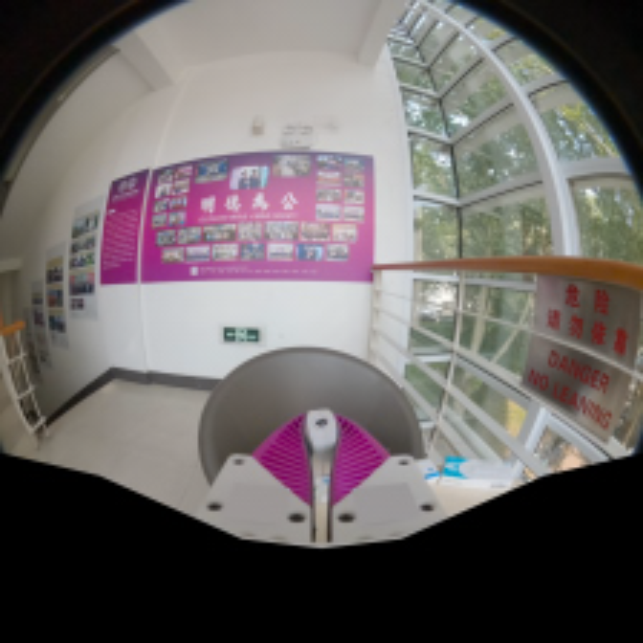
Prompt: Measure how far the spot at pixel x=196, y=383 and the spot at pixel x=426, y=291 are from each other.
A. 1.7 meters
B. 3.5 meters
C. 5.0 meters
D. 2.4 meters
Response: D.

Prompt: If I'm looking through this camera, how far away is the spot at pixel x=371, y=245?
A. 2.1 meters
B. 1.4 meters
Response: A.

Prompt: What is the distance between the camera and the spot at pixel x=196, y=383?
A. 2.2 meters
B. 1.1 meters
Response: A.

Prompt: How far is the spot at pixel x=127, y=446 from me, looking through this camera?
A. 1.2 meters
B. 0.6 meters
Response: A.

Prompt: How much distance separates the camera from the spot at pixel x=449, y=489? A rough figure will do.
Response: 0.3 meters

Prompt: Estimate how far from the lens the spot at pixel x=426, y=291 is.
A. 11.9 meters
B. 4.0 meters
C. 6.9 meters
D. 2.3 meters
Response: D.

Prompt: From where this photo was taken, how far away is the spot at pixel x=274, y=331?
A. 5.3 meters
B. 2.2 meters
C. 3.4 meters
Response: B.

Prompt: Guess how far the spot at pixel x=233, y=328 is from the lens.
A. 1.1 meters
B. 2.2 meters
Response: B.

